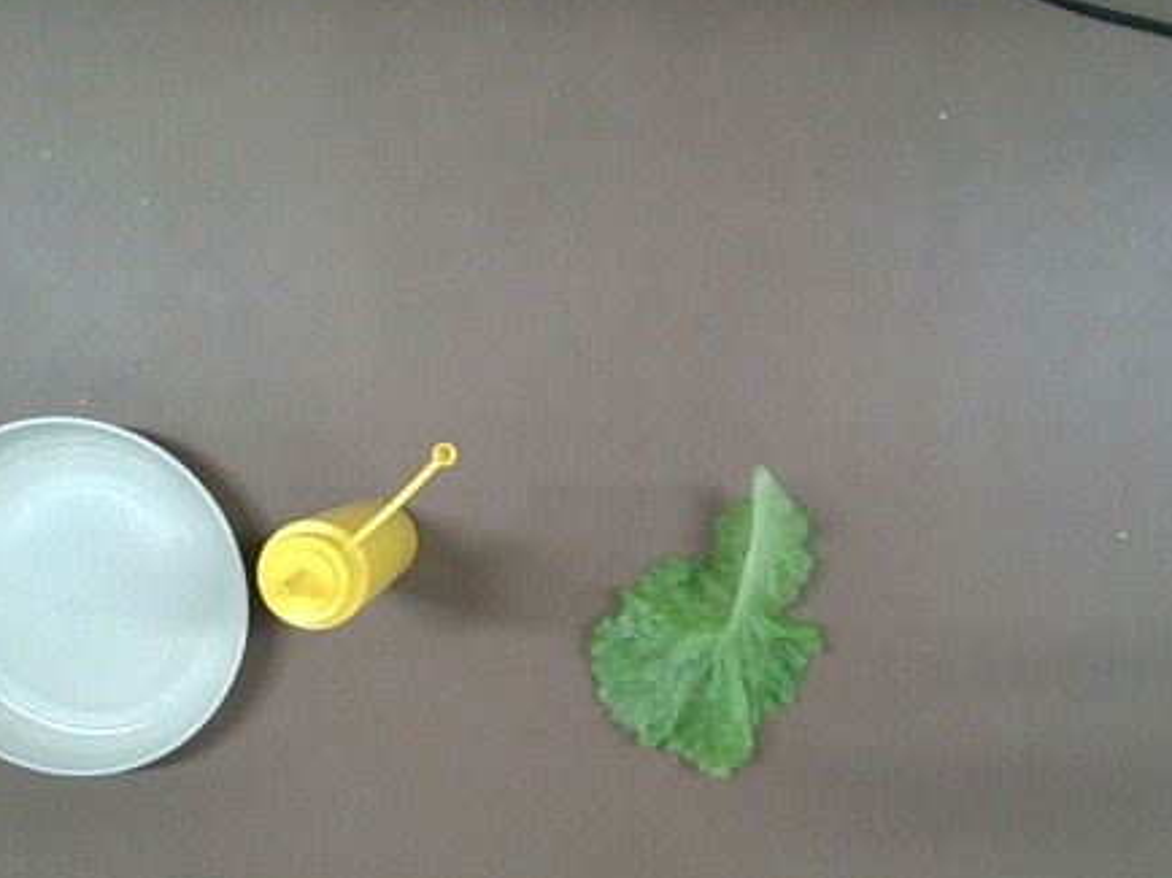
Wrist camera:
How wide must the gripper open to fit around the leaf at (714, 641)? 14.3 centimeters
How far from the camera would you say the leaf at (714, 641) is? 56.8 centimeters
